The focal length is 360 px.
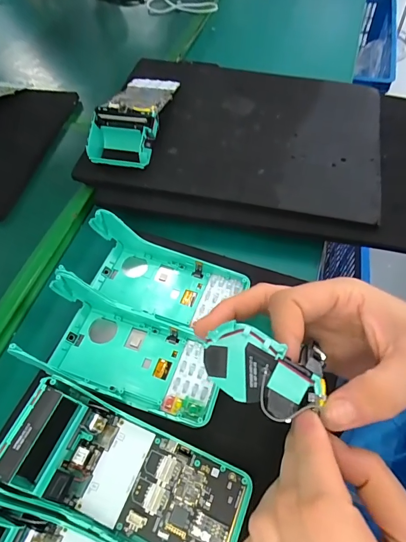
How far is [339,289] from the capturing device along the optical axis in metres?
0.21

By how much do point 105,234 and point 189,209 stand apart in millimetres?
95

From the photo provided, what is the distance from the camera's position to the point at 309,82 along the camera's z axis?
50.2 cm

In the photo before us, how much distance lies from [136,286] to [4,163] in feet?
1.01

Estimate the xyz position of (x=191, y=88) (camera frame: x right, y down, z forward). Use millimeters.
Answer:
(-16, -250, 492)

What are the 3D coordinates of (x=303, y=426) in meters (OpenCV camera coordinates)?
(0.046, 0.072, 0.166)

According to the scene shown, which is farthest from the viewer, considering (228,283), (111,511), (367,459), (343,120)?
(343,120)

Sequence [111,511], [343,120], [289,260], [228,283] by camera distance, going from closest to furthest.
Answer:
[111,511], [228,283], [289,260], [343,120]

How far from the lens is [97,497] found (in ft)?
0.86

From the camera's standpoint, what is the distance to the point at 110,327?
343mm

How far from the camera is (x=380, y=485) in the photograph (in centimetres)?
16.6

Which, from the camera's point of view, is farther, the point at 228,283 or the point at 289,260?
the point at 289,260

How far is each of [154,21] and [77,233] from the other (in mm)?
567

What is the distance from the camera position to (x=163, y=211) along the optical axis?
0.40 m

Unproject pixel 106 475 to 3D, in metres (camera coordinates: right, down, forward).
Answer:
(-0.073, 0.155, 0.272)

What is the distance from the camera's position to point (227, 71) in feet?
1.69

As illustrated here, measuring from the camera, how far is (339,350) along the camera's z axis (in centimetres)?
23.6

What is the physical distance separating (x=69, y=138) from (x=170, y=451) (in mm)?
437

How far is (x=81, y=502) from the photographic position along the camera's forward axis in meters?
0.26

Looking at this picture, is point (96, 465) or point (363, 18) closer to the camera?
point (96, 465)

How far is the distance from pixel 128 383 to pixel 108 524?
0.328 ft

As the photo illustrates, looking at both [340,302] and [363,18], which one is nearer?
[340,302]

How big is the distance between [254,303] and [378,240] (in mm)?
204
